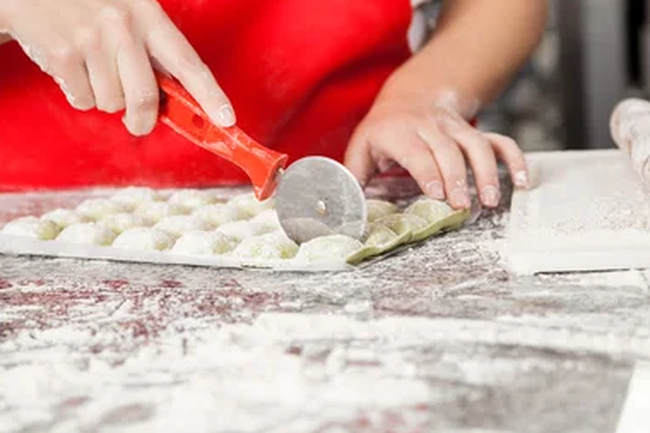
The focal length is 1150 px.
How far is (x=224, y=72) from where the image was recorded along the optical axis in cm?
138

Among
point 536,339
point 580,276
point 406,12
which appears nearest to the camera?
point 536,339

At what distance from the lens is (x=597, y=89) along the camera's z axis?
3073 millimetres

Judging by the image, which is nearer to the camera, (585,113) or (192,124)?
(192,124)

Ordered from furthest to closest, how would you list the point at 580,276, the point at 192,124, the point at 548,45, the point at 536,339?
the point at 548,45 → the point at 192,124 → the point at 580,276 → the point at 536,339

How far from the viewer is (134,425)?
579 mm

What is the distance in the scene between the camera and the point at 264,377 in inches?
25.3

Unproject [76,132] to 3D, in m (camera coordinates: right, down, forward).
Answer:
(-0.30, -0.10, 1.40)

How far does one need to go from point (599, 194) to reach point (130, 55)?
1.49 ft

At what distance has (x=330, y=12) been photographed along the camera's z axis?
1.37 metres

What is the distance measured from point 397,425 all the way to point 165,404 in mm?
130

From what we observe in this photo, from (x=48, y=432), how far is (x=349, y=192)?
17.1 inches

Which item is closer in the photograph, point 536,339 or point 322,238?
point 536,339

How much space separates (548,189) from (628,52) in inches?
84.0

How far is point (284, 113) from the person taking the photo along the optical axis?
4.59 feet

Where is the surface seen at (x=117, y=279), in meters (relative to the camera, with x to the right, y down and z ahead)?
(-0.17, 0.05, 0.92)

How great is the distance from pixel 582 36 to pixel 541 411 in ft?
8.55

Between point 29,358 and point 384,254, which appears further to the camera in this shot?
point 384,254

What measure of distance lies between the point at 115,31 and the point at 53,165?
423mm

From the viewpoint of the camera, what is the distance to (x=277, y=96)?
1.39 m

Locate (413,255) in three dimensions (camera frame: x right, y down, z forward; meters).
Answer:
(0.07, 0.03, 0.95)

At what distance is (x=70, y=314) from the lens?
815mm

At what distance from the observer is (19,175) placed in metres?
1.44
